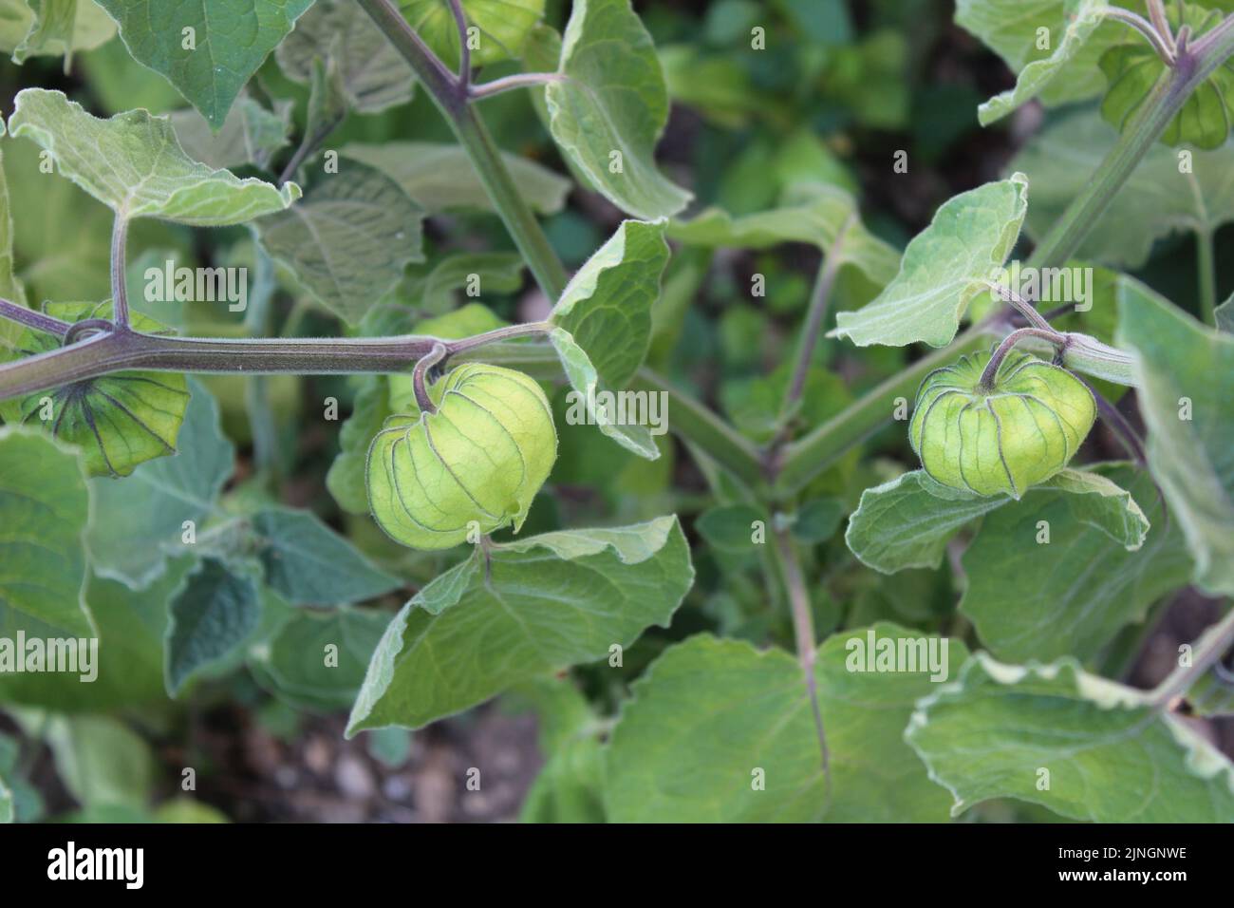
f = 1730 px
The green leaf at 770,738 from the pale green husk at 461,460, distance? Give it in centimeters. Just the number.

11.9

In terms of distance to the camera, which is greater: the pale green husk at 461,460 or the green leaf at 770,738?

green leaf

What's the overall length of the pale green husk at 461,460? Give it in centimeters. Just the number.

3.3

